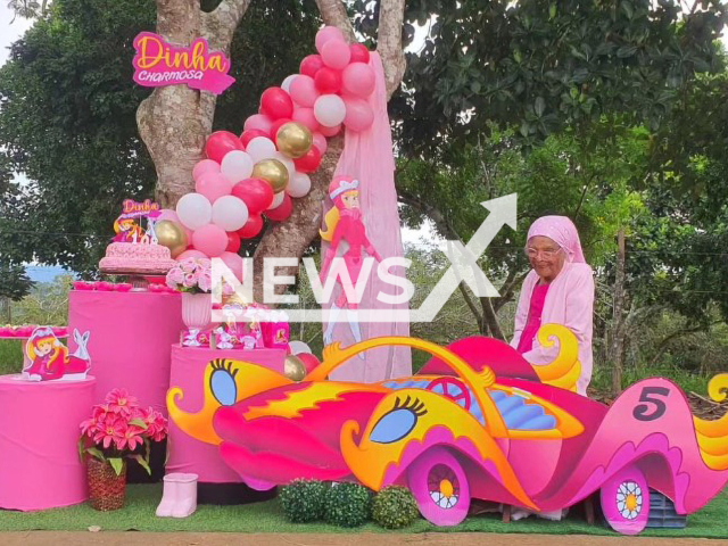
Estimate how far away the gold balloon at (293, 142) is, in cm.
515.6
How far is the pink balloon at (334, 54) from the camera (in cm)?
523.4
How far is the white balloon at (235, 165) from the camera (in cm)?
498.8
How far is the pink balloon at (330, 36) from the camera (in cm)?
534.8
